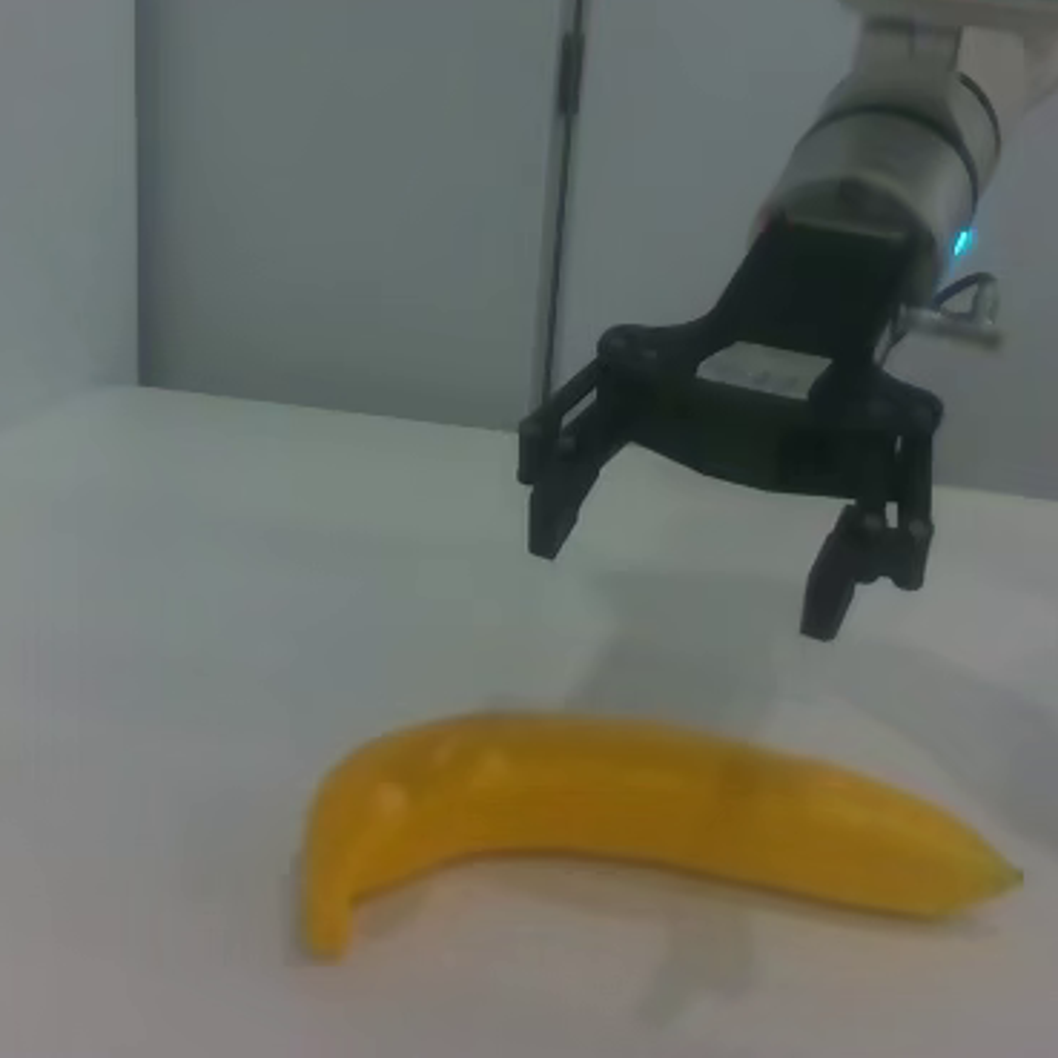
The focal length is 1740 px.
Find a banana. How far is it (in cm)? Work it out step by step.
Position in the image: (632, 815)
Edges: (302, 844), (929, 802)
Span in pixels = √((929 − 302)² + (844 − 802)²) = 628 px
Real span ≈ 17.7 cm
Distance from the camera = focal length × real span ÷ span in pixels = 1740 × 17.7 ÷ 628 = 49.0 cm
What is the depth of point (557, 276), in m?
0.963
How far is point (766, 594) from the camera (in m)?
0.727
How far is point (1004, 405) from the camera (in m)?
0.911
